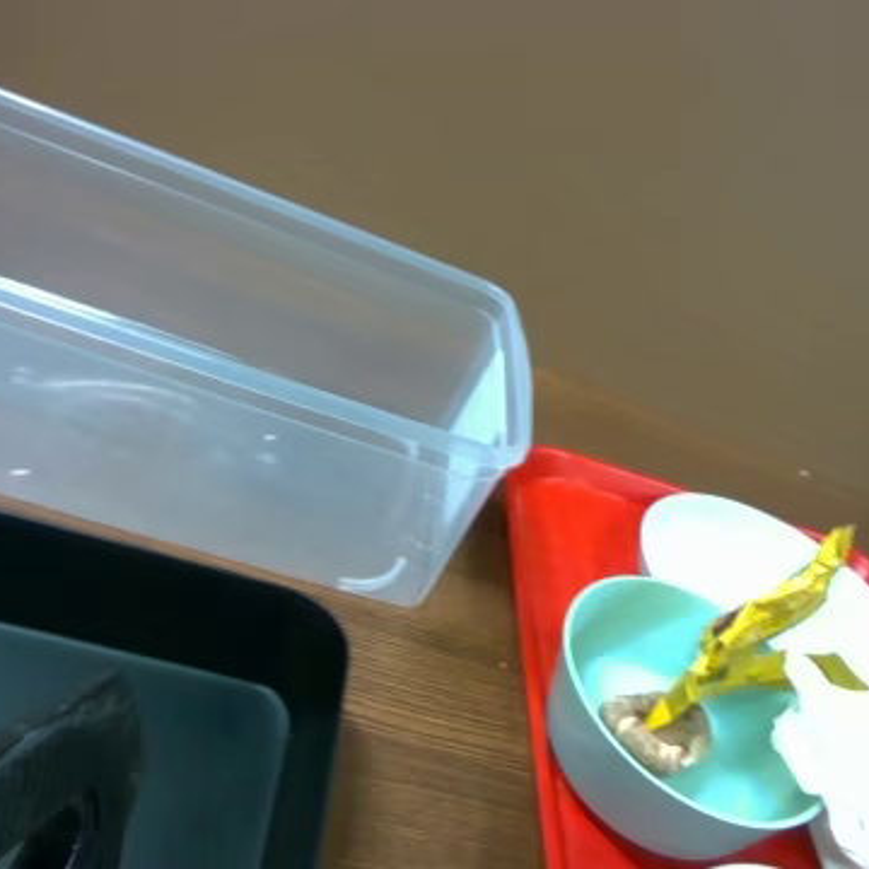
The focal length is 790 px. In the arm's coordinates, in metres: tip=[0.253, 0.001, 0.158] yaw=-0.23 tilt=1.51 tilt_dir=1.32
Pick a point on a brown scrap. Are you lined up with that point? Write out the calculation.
Brown scrap: pixel (677, 747)
Going straight down, the gripper lands: below the picture
Offset right in the picture ≈ 0.126 m
Offset up in the picture ≈ 0.137 m
Picture right, in the arm's axes = (cos(yaw), sin(yaw)) = (cos(-0.23), sin(-0.23)) = (0.974, -0.228)
Picture up, in the arm's axes = (-sin(yaw), cos(yaw)) = (0.228, 0.974)
Move = offset right × picture right + offset up × picture up = 0.126 × (0.974, -0.228) + 0.137 × (0.228, 0.974) = (0.154, 0.105) m
New position = tip + move = (0.253, 0.001) + (0.154, 0.105) = (0.407, 0.106) m
Distance to move = √(0.154² + 0.105²) = 0.186 m
Lined up (within 0.02 m)? 0.186 ≥ 0.02, so no
